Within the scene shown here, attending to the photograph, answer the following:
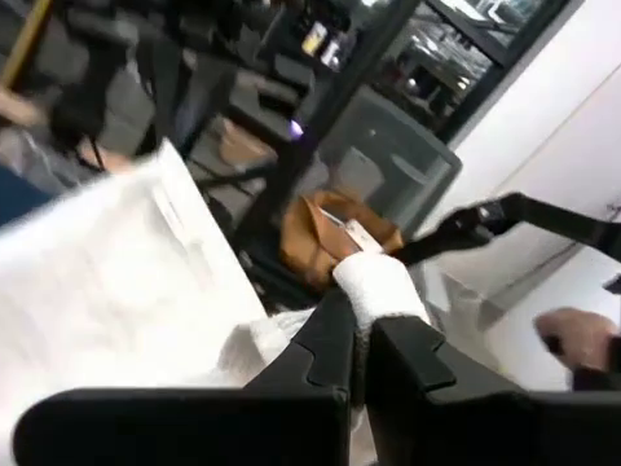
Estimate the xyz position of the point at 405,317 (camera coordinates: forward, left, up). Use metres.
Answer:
(0.086, -0.020, -0.017)

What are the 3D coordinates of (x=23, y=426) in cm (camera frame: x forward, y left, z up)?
(3.6, 2.5, -1.7)

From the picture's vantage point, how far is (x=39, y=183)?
0.687 meters

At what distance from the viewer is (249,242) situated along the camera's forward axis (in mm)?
852

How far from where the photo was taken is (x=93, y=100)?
678 millimetres

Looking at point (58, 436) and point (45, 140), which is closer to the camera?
point (58, 436)

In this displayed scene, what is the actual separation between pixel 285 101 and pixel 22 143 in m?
0.593

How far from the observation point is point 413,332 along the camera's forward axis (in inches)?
3.07

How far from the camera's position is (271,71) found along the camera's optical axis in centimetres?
33.0

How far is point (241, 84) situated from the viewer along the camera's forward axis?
13.19 inches

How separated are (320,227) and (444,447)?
1.242m

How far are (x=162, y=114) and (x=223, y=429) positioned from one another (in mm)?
300

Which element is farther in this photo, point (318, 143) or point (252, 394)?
point (318, 143)

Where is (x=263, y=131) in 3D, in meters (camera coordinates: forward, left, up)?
(1.083, 0.123, 0.263)

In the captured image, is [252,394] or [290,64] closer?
[252,394]

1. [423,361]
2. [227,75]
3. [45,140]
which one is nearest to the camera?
[423,361]

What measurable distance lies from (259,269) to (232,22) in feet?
2.115

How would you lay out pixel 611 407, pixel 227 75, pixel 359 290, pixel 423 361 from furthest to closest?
pixel 227 75
pixel 359 290
pixel 423 361
pixel 611 407

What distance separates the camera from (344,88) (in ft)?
2.423

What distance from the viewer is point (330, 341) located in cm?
7.4

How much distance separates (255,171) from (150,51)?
20.18 inches

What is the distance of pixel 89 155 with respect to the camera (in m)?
0.790

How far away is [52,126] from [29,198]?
19.7cm
